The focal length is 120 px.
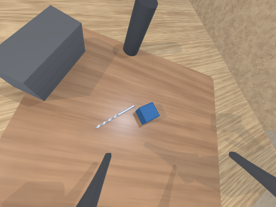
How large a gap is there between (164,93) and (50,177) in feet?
0.573

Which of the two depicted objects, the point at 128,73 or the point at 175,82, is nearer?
the point at 128,73

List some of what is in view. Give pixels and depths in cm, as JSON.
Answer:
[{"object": "block", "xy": [40, 53], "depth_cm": 11.4}, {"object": "cube", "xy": [147, 113], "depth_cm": 15.3}, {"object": "cylinder", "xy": [139, 23], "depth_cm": 14.8}]

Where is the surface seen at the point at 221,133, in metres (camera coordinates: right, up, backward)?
(0.139, -0.050, -0.206)

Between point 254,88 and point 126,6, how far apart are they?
0.530 metres

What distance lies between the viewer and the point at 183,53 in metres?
0.240

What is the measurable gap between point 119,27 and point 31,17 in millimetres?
121

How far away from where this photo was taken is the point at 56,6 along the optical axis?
18.8 cm

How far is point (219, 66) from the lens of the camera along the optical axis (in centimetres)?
26.2

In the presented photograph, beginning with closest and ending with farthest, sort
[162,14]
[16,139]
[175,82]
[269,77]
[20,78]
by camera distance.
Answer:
[20,78], [16,139], [175,82], [162,14], [269,77]

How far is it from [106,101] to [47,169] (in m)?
0.094

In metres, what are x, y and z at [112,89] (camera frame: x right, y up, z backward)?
(-0.035, 0.019, -0.172)

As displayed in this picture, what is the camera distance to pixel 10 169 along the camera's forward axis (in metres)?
0.116

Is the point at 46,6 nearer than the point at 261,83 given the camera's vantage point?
Yes

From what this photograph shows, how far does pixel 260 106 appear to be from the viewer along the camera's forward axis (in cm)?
46.2

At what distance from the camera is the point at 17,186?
114mm

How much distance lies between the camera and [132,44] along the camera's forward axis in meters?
0.178

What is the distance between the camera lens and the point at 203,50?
0.859 ft
